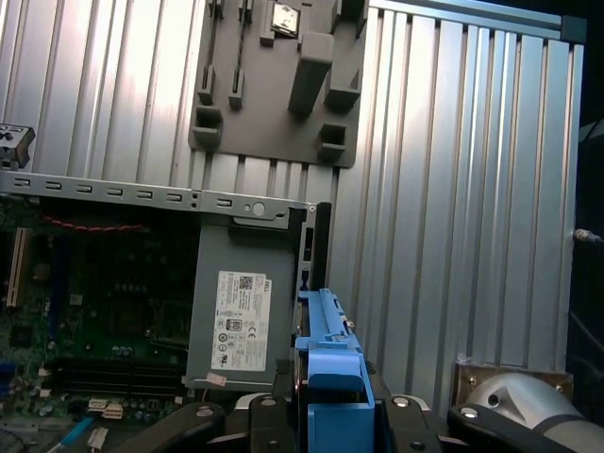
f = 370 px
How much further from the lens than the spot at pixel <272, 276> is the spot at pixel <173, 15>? 16.2cm.
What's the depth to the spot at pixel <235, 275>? 29.8cm.
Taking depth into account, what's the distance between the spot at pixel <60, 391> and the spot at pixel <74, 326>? 7.1cm.
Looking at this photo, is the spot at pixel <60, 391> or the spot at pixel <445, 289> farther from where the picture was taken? The spot at pixel <445, 289>.
